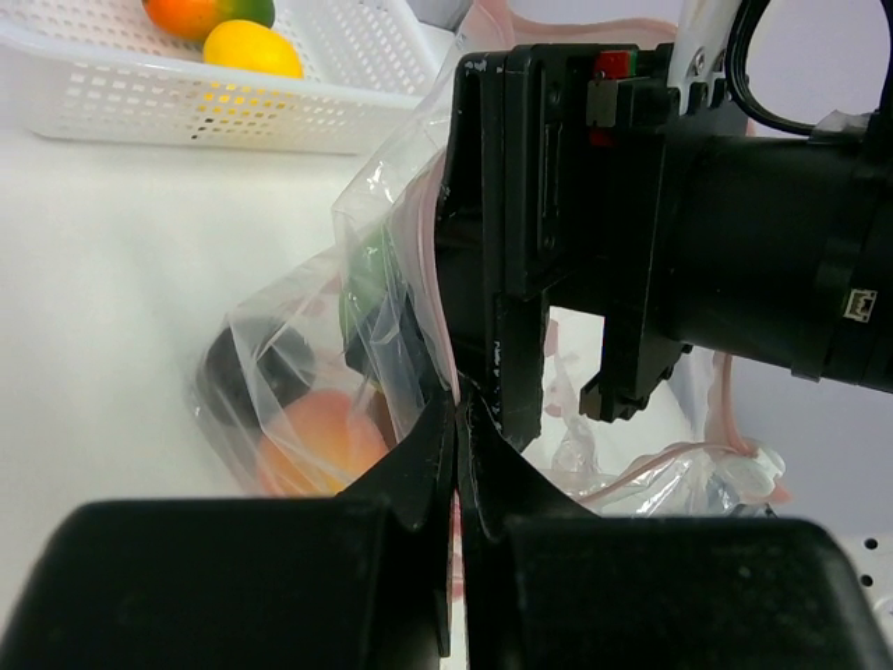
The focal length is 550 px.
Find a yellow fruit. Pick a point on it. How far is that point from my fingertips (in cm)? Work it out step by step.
Where the fingertips would meet: pixel (457, 406), depth ≈ 14.9 cm
Yellow fruit: pixel (243, 45), depth ≈ 41.1 cm
Forward = object depth − fingertip depth = 41.1 − 14.9 = 26.2 cm
Right of the fingertips ≈ -16.1 cm
Down from the fingertips ≈ -24.0 cm
Straight-line distance = √(forward² + right² + down²) = √(26.2² + (-16.1)² + (-24.0)²) = 39.0 cm
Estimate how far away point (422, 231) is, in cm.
13.2
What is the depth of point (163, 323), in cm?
34.2
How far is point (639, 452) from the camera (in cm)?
56.8
